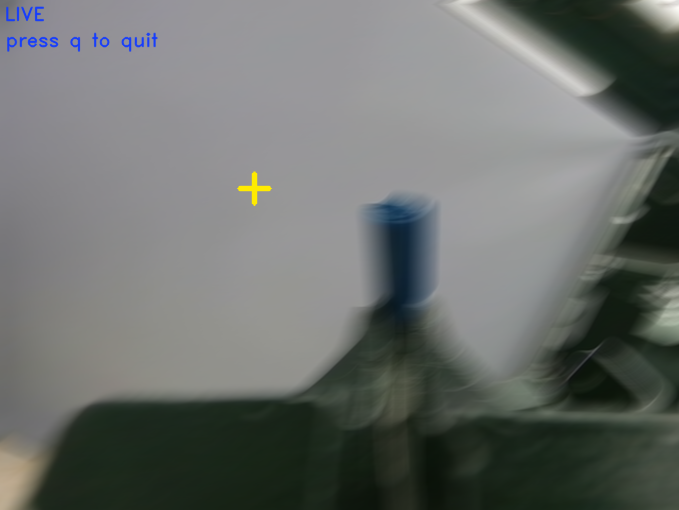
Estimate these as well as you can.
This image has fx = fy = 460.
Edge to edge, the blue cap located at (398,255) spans 0.013 m.
